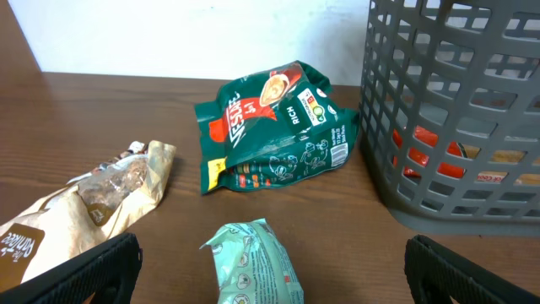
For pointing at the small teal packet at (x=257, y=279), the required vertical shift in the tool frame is down.
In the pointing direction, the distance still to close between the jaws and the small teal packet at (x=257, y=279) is 3 in.
